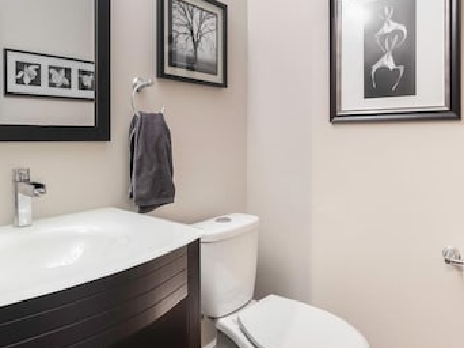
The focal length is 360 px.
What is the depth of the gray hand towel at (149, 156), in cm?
133.2
